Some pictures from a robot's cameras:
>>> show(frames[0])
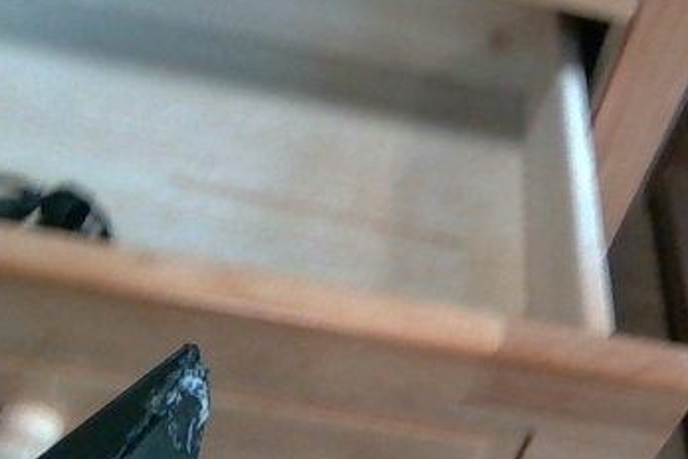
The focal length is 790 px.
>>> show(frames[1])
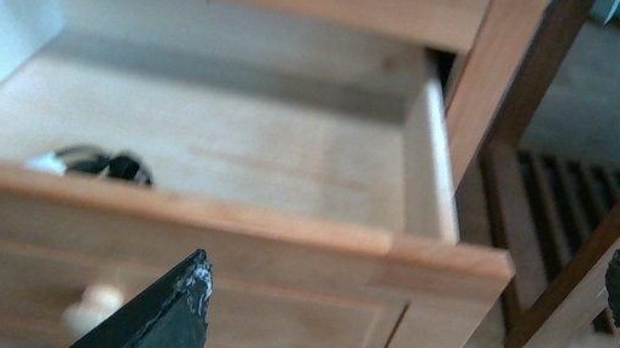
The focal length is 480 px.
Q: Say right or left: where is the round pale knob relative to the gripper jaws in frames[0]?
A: left
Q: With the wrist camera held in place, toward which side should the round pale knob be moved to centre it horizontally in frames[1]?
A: right
